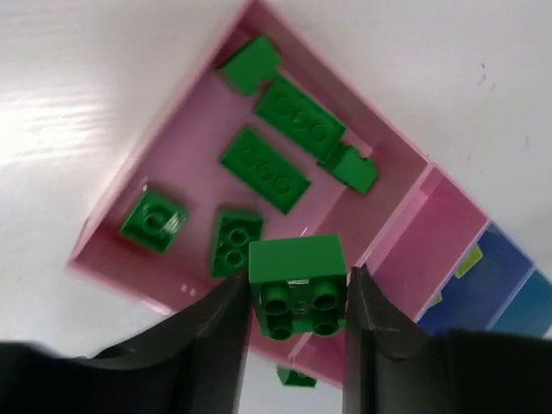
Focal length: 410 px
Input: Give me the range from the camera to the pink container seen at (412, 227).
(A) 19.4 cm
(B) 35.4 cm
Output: B
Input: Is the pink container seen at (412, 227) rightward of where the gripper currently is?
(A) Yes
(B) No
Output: A
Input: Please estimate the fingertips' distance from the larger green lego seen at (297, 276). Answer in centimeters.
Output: 1.6 cm
